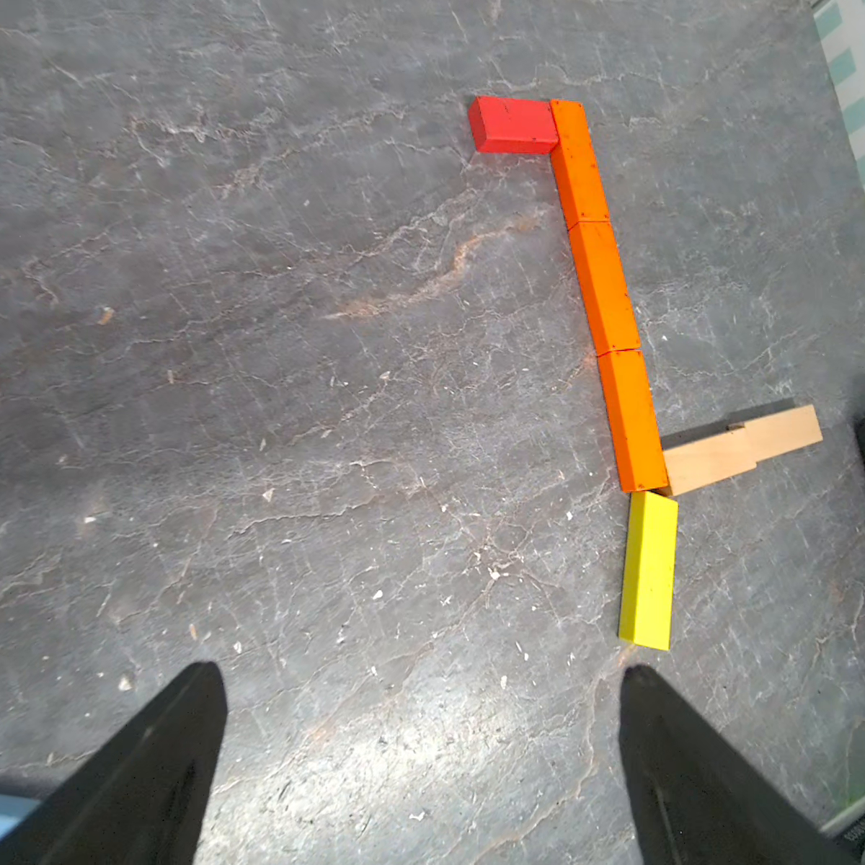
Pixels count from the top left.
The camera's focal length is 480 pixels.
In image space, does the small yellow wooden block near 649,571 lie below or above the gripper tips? above
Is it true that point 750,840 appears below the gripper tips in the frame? yes
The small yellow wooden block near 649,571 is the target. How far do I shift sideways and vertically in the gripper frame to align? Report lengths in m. right by 0.148 m / down by 0.131 m
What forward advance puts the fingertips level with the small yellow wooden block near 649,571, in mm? 170 mm
